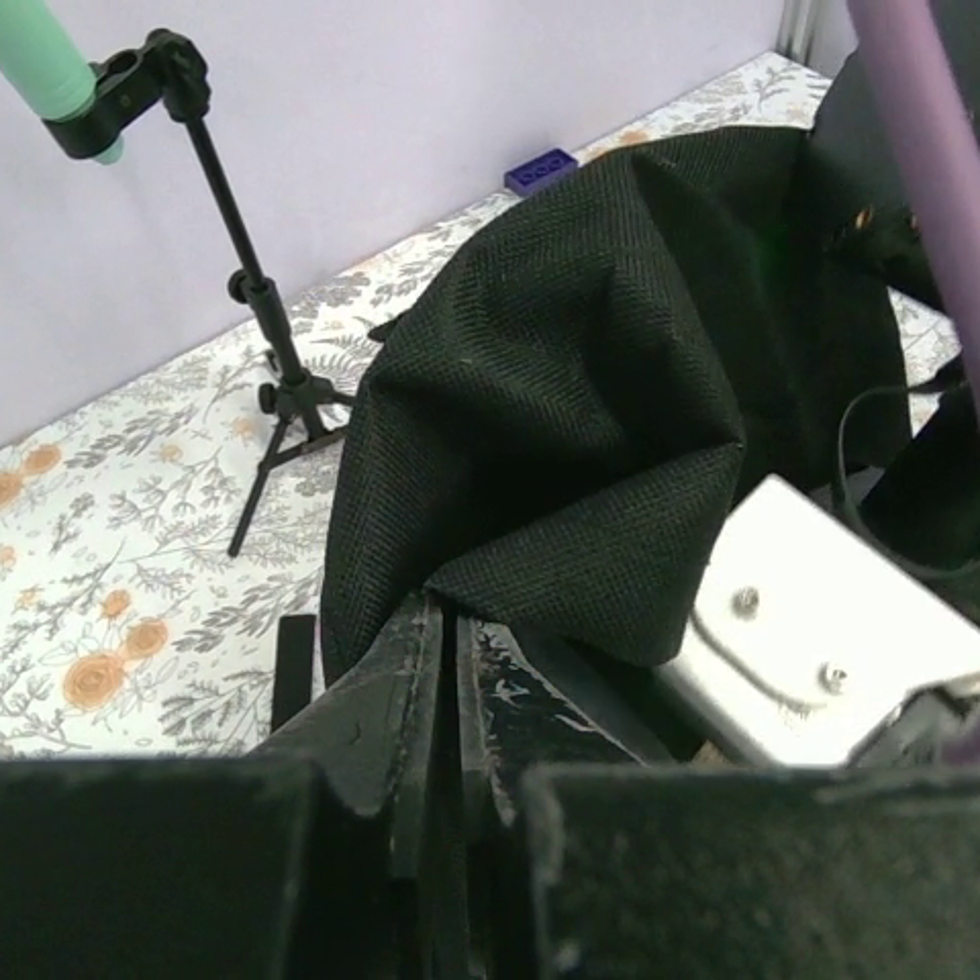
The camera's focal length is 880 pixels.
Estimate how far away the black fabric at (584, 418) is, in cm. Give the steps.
True size ≈ 6.1 cm
Opposite edges: (432, 285), (715, 532)
Size in pixels = √((715 − 432)² + (532 − 285)²) = 376 px
Depth = focal length × true size ÷ size in pixels = 880 × 6.1 ÷ 376 = 14.3 cm
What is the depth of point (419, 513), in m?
0.144
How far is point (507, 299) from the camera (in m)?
0.140
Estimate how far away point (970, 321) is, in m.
0.090
